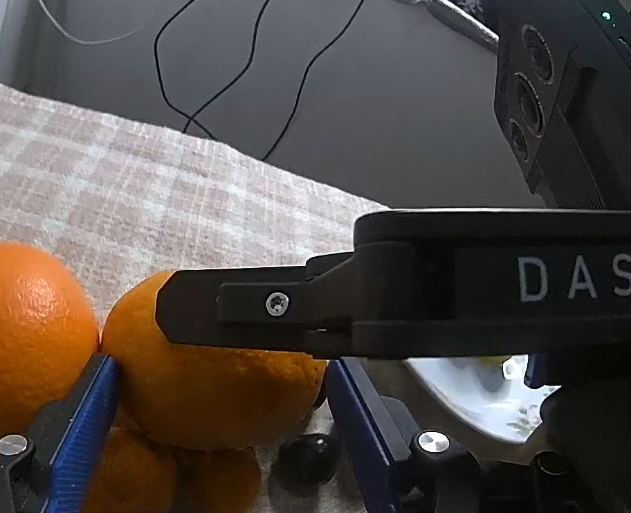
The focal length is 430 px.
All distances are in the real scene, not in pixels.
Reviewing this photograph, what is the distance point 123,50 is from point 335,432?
1.652 ft

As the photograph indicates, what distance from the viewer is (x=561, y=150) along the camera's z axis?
0.356ft

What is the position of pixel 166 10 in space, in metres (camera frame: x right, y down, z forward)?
(-0.167, -0.301, 0.432)

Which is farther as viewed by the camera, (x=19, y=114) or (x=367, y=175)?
(x=367, y=175)

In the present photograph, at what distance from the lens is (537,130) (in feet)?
0.404

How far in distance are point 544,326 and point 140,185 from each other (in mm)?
235

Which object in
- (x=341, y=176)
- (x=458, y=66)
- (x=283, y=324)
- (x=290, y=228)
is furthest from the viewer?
(x=341, y=176)

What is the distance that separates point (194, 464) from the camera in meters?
0.134

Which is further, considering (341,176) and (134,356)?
(341,176)

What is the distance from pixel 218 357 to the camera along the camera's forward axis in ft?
0.353

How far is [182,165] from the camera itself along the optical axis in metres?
0.270

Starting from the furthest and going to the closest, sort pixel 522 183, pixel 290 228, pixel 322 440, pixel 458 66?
pixel 522 183 > pixel 458 66 > pixel 290 228 > pixel 322 440

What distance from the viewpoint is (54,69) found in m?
0.460

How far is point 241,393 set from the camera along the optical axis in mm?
109

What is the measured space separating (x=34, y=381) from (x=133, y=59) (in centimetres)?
49.7

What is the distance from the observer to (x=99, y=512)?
3.81 inches

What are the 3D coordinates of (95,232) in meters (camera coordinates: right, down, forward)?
(-0.110, -0.012, 0.195)

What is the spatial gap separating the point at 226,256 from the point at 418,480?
17.7 centimetres

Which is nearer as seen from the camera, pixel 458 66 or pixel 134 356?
pixel 134 356

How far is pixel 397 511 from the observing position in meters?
0.070

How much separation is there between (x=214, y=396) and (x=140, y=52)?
0.499 meters

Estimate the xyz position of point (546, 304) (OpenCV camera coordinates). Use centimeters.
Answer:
(3.3, 0.7, 5.4)
